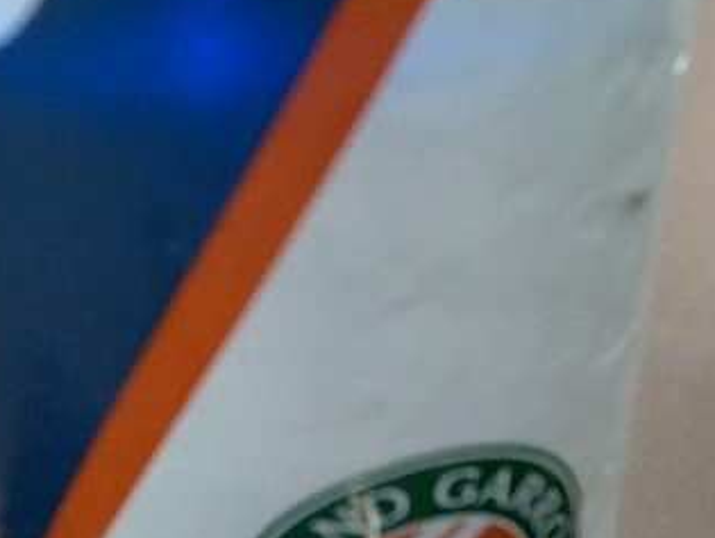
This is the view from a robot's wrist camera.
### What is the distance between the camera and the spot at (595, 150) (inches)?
2.1

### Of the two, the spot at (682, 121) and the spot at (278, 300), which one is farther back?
spot at (682, 121)

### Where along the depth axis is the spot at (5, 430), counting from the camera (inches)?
2.4

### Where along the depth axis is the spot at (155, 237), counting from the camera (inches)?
2.0

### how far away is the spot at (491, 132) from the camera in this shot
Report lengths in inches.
1.9

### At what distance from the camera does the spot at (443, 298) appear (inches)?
2.1

